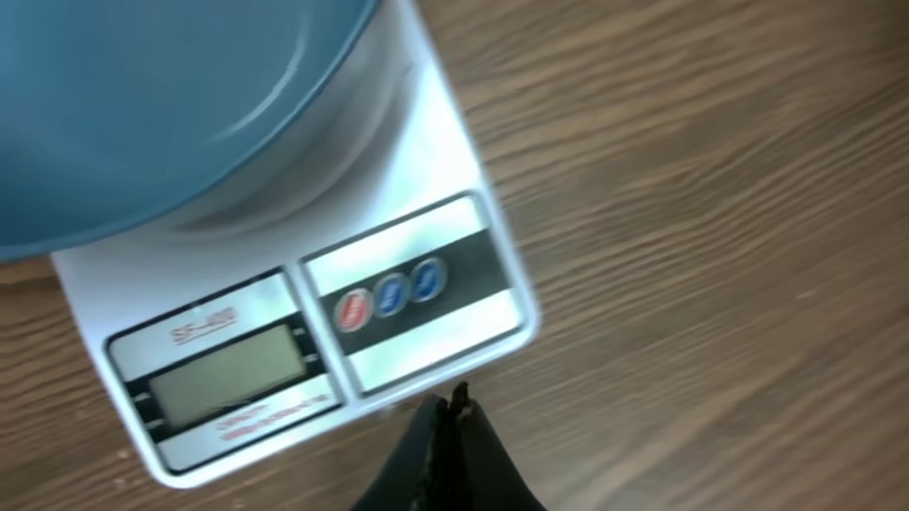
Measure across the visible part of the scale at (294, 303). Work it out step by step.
True span: about 15.2 cm
Opposite edges: (82, 336), (479, 163)
Span in the image = sqrt((479 - 82)^2 + (336 - 163)^2) = 433 px
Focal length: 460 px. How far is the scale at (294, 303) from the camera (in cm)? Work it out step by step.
Distance from the camera = focal length * true span / span in the image = 460 * 15.2 / 433 = 16.1 cm
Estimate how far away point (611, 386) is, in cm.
18.8
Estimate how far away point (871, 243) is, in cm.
19.7
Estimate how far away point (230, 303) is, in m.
0.162
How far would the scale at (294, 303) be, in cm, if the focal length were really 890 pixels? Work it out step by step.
Distance from the camera = focal length * true span / span in the image = 890 * 15.2 / 433 = 31.2 cm
